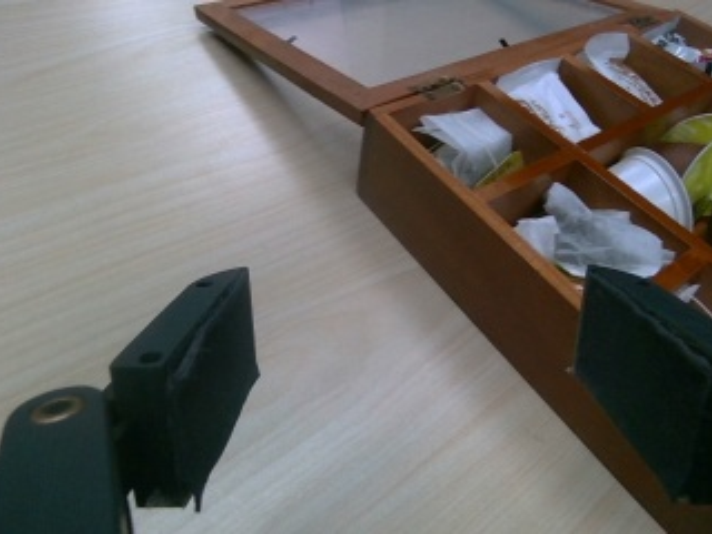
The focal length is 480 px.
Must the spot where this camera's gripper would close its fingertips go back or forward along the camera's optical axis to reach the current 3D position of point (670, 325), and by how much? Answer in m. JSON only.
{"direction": "back", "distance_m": 0.042}

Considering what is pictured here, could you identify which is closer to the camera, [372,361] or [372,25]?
[372,361]

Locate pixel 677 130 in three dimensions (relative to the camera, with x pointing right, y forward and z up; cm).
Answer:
(16.9, 24.7, 7.2)

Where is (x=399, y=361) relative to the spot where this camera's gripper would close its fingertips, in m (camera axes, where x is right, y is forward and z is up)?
(0.005, 0.081, -0.031)

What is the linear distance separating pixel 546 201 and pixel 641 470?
10.8 centimetres

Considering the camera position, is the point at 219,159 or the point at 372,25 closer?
the point at 219,159

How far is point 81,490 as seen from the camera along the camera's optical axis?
0.168 ft

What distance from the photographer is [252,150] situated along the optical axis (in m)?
0.263

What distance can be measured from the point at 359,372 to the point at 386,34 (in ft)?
0.857

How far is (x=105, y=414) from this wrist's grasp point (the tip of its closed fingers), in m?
0.069

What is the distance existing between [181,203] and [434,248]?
12.3 centimetres

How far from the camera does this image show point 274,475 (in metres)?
0.163

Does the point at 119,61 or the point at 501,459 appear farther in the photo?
the point at 119,61

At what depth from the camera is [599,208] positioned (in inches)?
7.89

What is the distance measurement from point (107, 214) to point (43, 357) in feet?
0.239

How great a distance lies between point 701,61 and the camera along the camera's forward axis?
281 millimetres

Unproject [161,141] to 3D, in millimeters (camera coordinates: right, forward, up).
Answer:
(-103, 259, 67)

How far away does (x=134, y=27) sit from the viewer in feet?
1.071

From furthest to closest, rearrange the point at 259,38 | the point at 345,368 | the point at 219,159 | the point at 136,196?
the point at 259,38
the point at 219,159
the point at 136,196
the point at 345,368

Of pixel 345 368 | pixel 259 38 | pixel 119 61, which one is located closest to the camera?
pixel 345 368

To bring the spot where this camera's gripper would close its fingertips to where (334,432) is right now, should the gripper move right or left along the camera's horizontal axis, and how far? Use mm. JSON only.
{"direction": "left", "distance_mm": 20}

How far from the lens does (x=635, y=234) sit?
0.173 meters

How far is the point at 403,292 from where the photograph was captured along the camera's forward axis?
215 mm

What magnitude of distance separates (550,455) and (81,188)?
23.7 cm

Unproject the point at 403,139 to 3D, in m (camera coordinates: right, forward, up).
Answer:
(0.020, 0.199, 0.053)

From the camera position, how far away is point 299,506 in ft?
0.519

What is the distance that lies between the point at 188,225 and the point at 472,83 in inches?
5.96
